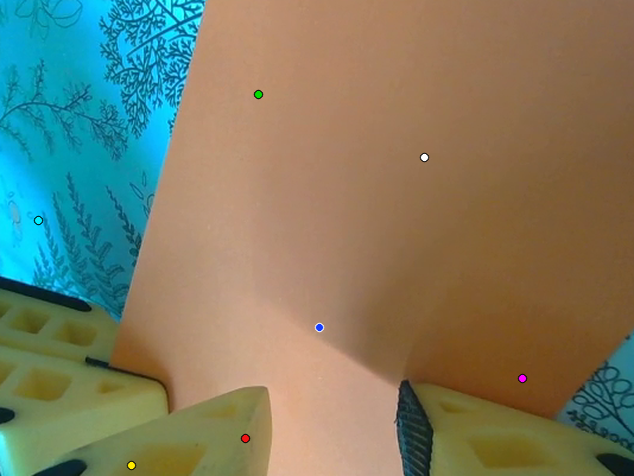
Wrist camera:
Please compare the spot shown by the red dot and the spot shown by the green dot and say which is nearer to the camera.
The spot shown by the red dot.
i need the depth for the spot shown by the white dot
Roughly 8 centimetres.
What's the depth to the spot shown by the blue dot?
Roughly 10 centimetres.
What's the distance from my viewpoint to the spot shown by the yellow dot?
Roughly 7 centimetres.
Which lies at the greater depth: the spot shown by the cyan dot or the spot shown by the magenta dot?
The spot shown by the cyan dot.
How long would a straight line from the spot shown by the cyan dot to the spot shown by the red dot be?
Roughly 18 centimetres.
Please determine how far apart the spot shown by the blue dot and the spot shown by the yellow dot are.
Roughly 5 centimetres.
